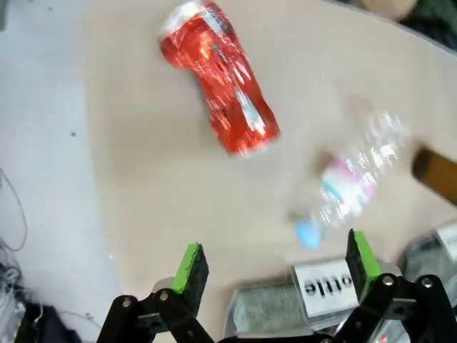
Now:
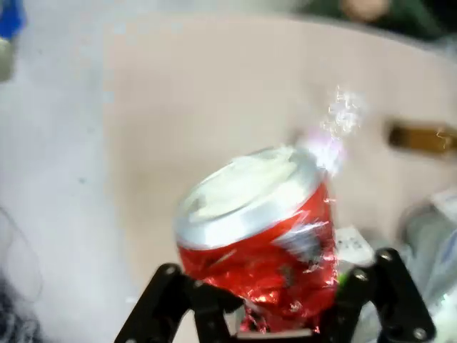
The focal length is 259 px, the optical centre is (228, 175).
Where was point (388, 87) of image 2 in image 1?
[428, 111]
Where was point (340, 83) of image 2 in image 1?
[382, 101]
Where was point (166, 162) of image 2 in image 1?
[161, 176]
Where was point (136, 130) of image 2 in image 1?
[125, 135]
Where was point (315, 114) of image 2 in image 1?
[347, 135]
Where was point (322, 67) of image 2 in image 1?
[366, 79]
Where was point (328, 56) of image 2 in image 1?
[375, 66]
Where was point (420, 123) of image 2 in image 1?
[448, 152]
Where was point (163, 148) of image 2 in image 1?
[159, 160]
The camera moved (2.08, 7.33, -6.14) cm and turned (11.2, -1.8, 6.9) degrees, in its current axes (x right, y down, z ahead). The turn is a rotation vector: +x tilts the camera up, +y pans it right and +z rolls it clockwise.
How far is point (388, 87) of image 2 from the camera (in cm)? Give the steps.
In image 1: (428, 111)
Lens distortion: too large to triangulate
Estimated depth ≈ 34.2 cm
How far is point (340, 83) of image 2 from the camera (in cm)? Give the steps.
In image 1: (382, 101)
Lens distortion: too large to triangulate
Estimated depth ≈ 32.8 cm
